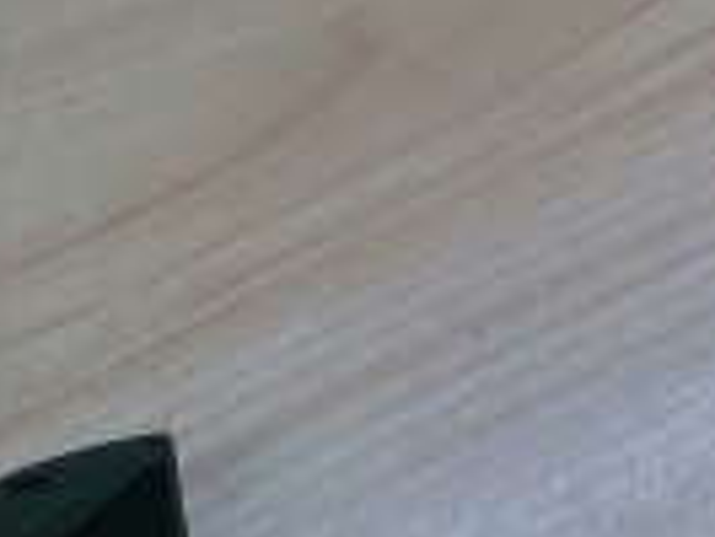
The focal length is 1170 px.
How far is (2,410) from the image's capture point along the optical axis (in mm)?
117

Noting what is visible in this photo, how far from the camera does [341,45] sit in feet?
0.441

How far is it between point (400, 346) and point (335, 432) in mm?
10

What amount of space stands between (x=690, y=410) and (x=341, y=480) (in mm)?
32

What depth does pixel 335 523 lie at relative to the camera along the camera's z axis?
10.4 centimetres

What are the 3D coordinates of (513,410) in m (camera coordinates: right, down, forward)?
(0.014, 0.013, 0.106)

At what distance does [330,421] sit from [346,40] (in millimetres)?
46

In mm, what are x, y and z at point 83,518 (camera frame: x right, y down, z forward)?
(-16, 16, 76)

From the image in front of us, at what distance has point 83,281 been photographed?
4.85 inches

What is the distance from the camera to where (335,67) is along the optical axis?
133 mm

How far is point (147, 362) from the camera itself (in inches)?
4.60

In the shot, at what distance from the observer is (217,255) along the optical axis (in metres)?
0.122

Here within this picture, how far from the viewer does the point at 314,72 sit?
133 millimetres

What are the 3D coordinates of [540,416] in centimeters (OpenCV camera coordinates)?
(1.7, 1.3, 10.5)

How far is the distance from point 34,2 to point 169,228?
0.120 ft

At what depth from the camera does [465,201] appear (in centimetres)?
12.0
